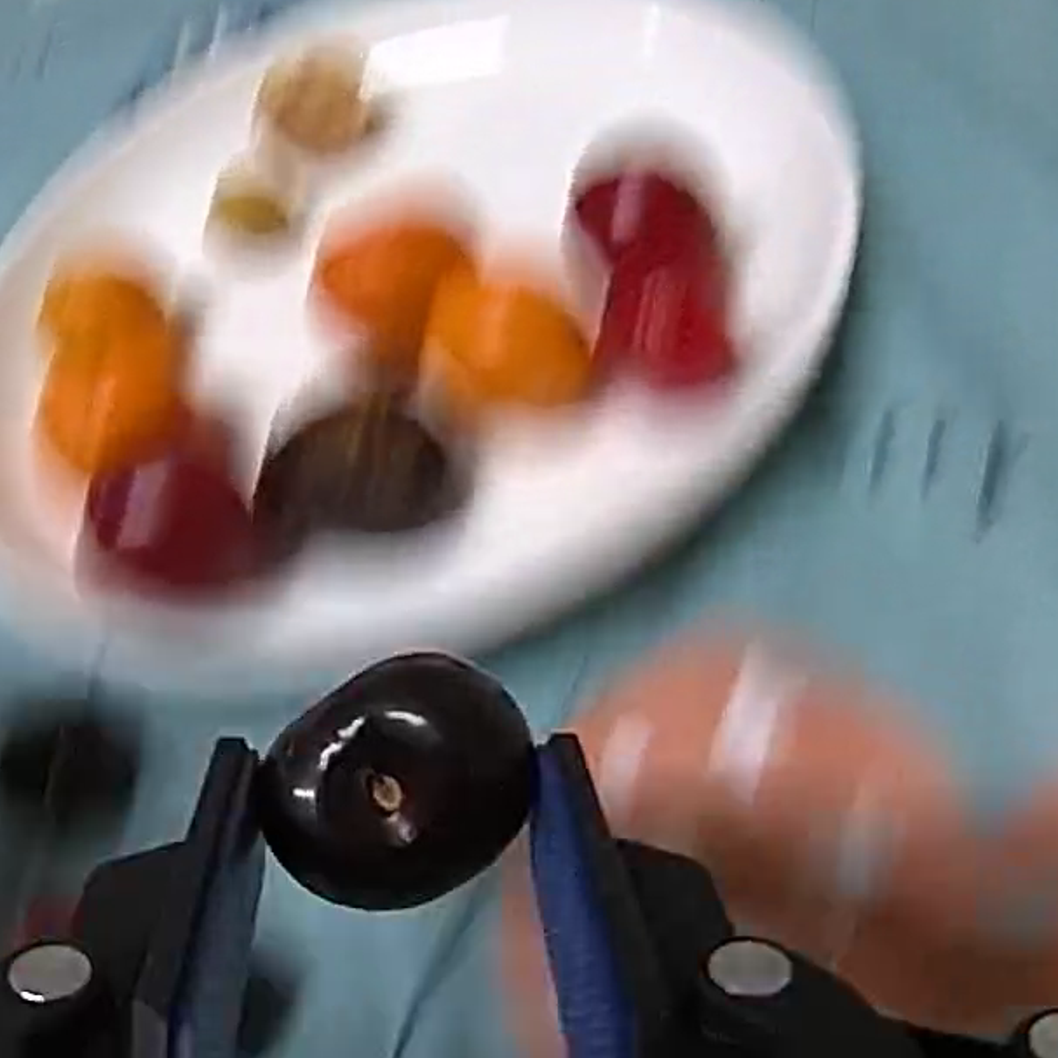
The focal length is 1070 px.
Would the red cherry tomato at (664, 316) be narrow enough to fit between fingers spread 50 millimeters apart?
yes
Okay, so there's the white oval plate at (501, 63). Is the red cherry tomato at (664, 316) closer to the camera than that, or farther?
closer
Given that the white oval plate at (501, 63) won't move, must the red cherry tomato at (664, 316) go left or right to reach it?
left
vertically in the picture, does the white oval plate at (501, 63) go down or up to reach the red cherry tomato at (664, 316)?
down
